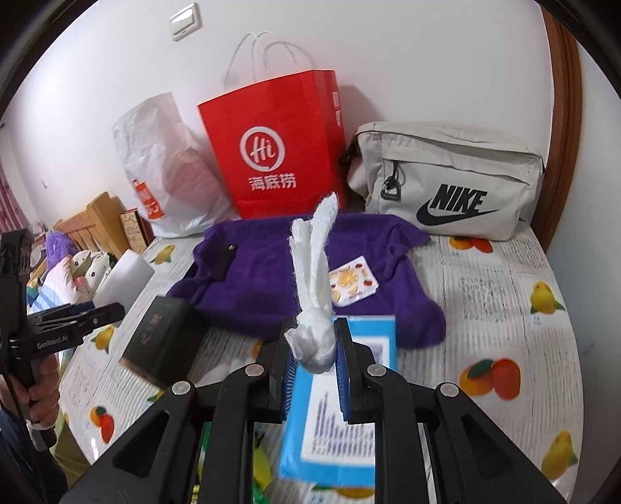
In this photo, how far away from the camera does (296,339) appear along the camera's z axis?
0.346 ft

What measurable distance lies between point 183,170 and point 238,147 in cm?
12.9

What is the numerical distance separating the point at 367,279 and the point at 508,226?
277mm

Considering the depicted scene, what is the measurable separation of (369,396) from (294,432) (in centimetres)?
12.9

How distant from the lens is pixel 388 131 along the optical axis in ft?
1.001

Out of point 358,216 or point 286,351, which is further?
point 358,216

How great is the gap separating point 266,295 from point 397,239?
0.203m

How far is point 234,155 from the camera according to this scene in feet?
1.273

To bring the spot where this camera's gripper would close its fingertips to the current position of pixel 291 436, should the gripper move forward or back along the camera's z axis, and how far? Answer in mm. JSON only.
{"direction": "forward", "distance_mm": 23}

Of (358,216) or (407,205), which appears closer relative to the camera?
(407,205)

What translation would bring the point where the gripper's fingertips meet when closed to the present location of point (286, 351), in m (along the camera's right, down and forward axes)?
(-0.013, -0.002, -0.040)

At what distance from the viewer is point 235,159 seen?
39.5 centimetres

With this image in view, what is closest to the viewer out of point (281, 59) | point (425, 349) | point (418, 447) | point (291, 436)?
point (418, 447)

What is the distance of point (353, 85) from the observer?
35.3cm

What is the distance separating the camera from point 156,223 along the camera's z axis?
1.520 feet

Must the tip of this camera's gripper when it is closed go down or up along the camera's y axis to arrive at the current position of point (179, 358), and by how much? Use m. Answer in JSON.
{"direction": "down", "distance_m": 0.082}

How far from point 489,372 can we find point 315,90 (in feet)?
1.402

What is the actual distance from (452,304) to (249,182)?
0.398 m

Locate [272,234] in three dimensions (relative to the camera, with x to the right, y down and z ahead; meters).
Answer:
(-0.077, -0.053, 0.421)

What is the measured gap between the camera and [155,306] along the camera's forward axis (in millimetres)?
273

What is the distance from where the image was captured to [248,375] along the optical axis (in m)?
0.072

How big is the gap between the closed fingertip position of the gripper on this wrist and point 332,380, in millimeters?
81

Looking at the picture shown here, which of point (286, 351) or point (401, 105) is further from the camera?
point (401, 105)

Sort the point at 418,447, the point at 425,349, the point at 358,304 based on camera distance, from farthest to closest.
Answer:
the point at 358,304, the point at 425,349, the point at 418,447

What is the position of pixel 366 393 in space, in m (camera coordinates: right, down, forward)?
(0.017, 0.043, 0.070)

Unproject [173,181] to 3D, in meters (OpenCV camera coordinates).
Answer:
(-0.274, -0.160, 0.384)

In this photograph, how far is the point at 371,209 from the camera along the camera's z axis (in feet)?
1.293
